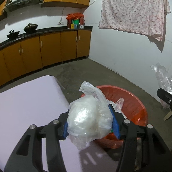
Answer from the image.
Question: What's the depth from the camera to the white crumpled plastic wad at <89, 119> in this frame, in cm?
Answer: 7.8 centimetres

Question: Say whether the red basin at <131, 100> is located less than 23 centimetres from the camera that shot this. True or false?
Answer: False

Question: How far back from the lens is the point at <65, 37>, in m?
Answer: 1.359 metres

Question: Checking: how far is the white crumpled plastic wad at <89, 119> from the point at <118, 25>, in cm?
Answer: 153.9 centimetres

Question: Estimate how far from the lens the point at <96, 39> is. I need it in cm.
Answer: 158.0 centimetres

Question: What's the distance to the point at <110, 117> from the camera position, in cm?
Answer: 8.4 centimetres

